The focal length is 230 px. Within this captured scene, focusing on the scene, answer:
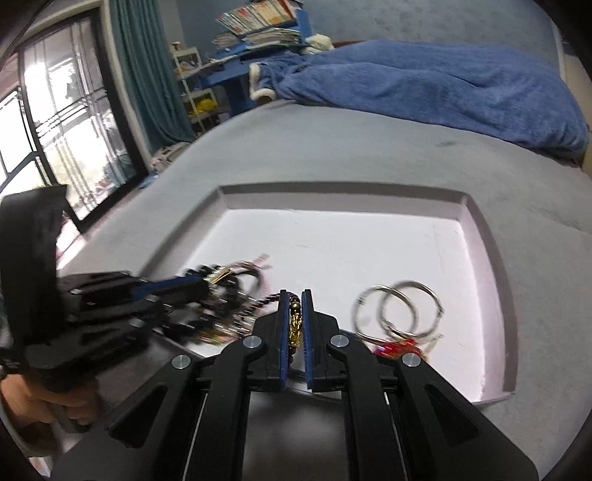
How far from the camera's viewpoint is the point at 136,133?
1.43 m

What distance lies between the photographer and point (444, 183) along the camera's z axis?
10.49 inches

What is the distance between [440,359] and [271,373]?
0.12 meters

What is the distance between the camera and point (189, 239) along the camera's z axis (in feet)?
0.78

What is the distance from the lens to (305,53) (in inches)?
43.78

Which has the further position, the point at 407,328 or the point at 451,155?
the point at 451,155

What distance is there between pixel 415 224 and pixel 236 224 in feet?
0.67

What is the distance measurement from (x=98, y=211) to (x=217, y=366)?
223.2 centimetres

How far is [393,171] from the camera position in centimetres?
30.7

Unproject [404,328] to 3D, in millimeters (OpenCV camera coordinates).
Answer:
(79, 61, 139)

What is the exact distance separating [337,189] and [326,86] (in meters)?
0.72

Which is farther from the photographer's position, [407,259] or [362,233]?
[362,233]

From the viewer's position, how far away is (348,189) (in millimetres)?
228

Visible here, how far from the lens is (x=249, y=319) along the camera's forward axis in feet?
0.53

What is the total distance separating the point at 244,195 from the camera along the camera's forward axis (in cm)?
27.7

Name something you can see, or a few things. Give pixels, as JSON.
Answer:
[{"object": "tall black-framed window", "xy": [56, 111]}, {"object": "small white plush toy", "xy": [321, 41]}, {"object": "blue shelf", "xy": [304, 23]}]

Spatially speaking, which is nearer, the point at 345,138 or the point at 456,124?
the point at 345,138

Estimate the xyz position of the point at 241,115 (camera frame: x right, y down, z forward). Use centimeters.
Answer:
(-17.6, -43.1, 67.0)
